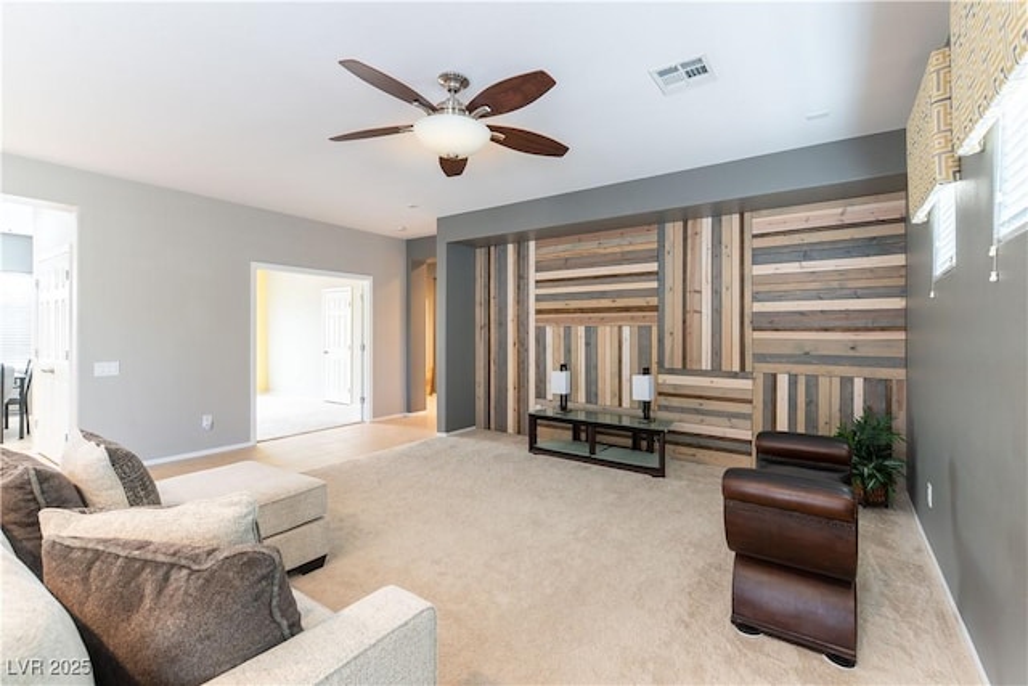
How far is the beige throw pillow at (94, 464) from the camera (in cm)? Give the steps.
Endpoints: (73, 430), (107, 509)
Actual size ≈ 28.7 cm
Apparent size = sqrt((107 - 73)^2 + (509 - 430)^2) = 86 px
Focal length ≈ 480 px
Depth = focal length * actual size / apparent size = 480 * 28.7 / 86 = 160.2 cm
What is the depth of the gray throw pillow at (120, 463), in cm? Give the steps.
Endpoints: (89, 431), (140, 506)
Actual size ≈ 31.9 cm
Apparent size = sqrt((140 - 89)^2 + (506 - 431)^2) = 91 px
Depth = focal length * actual size / apparent size = 480 * 31.9 / 91 = 168.3 cm
